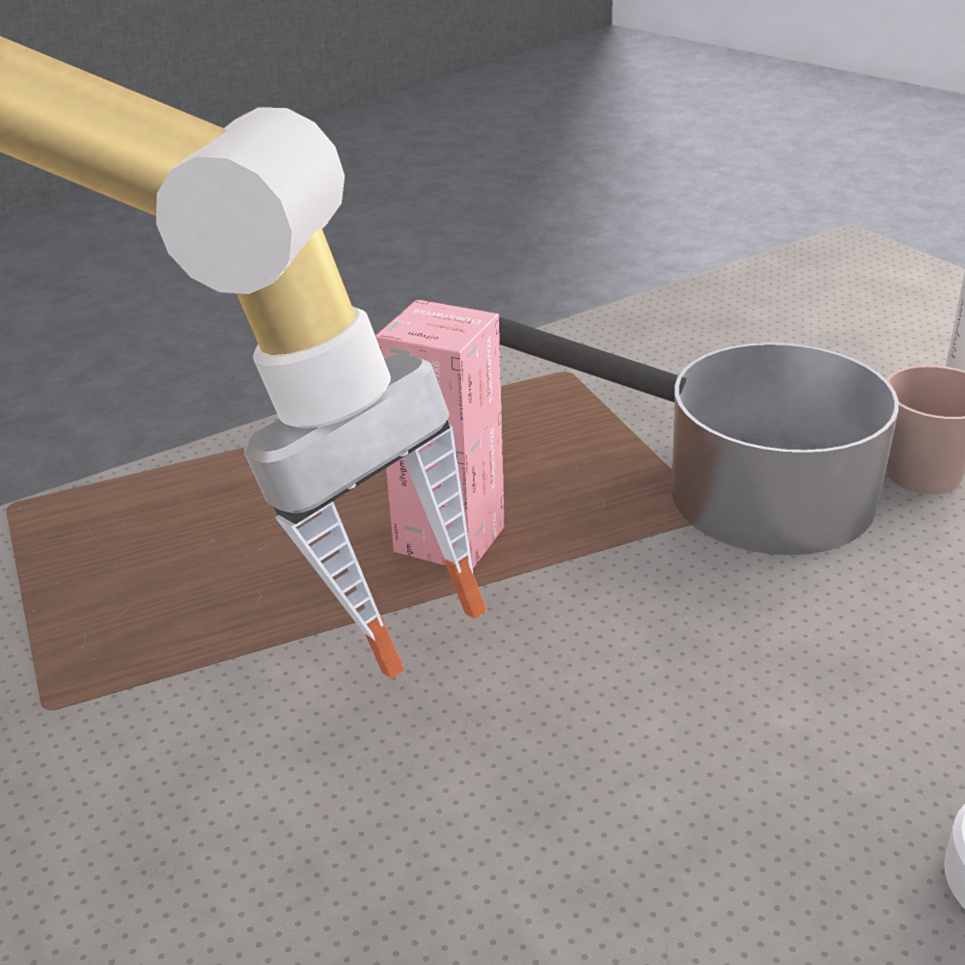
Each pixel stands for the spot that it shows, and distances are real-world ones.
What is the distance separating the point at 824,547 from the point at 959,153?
287.5 cm

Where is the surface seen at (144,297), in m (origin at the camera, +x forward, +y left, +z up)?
(2.822, 0.774, 0.423)

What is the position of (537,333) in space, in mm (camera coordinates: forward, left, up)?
(1010, -45, 122)

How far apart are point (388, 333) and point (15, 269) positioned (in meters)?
2.403

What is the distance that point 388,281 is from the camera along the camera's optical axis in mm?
2854

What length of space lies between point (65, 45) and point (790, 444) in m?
2.781

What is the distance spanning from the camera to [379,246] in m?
3.024

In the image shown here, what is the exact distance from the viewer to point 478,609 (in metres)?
0.714

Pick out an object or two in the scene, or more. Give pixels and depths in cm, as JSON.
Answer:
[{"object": "pot", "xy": [763, 413], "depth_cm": 106.2}]

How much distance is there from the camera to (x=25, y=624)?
0.906 m

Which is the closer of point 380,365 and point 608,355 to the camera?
point 380,365

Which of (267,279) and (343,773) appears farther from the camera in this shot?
(343,773)

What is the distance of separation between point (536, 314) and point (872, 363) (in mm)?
1539

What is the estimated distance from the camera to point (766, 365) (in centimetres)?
103.8

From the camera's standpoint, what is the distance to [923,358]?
3.927 feet

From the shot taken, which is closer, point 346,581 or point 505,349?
point 346,581

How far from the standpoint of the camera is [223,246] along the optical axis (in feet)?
1.836

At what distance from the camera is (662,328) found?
1.267 meters
